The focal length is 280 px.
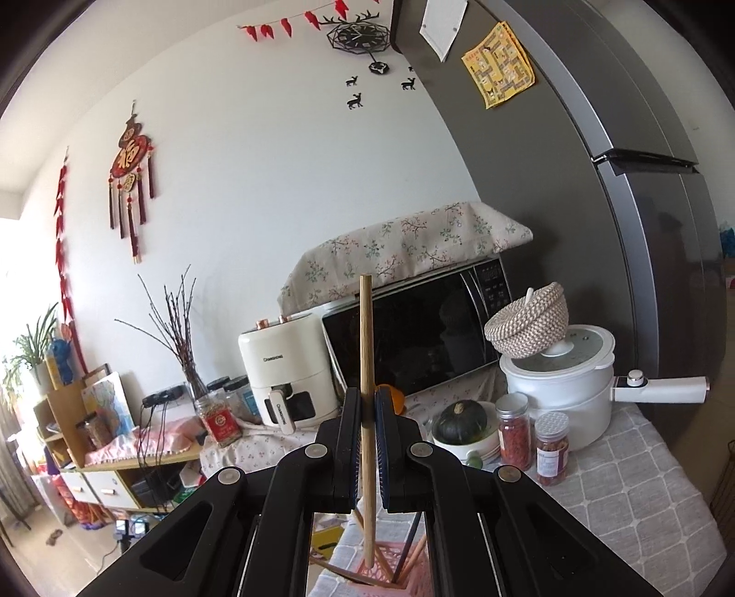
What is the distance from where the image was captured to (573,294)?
59.8 centimetres

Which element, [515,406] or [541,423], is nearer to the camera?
[541,423]

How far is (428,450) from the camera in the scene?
0.077m

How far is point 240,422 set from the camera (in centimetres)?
74.0

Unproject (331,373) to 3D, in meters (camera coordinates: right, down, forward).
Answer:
(-0.104, 0.138, 0.759)

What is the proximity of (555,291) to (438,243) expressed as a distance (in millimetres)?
276

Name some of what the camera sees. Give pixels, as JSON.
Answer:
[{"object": "wooden chopstick", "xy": [366, 368]}]

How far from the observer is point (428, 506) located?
0.212ft

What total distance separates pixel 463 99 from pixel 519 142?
0.974 ft

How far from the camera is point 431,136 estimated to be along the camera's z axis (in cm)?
88.6

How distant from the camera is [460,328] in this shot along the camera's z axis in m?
0.644

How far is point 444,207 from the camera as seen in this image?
591 mm

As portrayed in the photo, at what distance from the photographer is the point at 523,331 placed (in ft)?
1.422

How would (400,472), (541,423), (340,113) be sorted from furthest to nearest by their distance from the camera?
(340,113)
(541,423)
(400,472)

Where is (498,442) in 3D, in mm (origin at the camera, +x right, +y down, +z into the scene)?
(237, 220, 450)

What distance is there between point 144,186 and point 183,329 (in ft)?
2.285

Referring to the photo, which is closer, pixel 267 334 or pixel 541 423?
pixel 541 423

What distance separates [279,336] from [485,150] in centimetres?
83.5
